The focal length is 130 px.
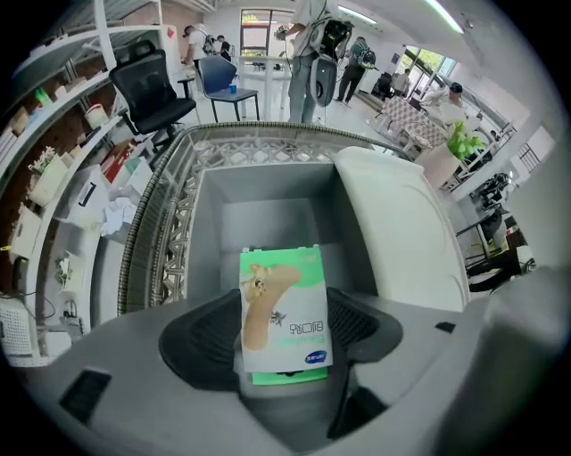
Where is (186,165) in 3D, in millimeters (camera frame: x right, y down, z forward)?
(-171, -106, 193)

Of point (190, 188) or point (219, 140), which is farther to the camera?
point (219, 140)

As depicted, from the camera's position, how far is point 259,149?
0.746ft

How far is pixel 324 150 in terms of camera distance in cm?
25.2

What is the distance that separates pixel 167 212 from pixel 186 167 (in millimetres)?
88

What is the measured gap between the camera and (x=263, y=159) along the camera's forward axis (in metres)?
0.22

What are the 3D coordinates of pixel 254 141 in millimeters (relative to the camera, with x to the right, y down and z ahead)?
(-57, -166, 235)

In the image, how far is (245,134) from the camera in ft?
0.78

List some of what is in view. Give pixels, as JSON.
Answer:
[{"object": "single grey container", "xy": [268, 192]}]

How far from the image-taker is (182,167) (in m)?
0.19

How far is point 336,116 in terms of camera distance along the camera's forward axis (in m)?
1.83

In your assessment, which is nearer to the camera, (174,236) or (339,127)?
(174,236)

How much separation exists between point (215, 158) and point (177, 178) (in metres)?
0.07

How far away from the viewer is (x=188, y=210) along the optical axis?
16.1 cm

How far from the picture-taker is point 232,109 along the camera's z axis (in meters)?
1.48

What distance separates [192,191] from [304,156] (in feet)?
0.66

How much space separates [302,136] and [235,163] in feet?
0.51
